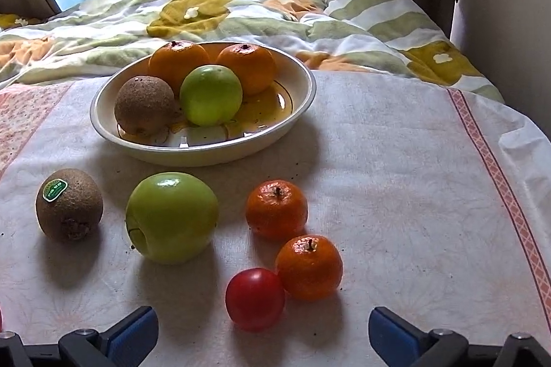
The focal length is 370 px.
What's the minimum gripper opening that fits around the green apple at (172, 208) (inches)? about 2.1 inches
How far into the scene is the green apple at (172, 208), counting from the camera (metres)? about 0.193 metres
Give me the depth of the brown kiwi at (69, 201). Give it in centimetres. about 21.1 centimetres
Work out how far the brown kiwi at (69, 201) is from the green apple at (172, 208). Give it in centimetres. about 7.7 centimetres
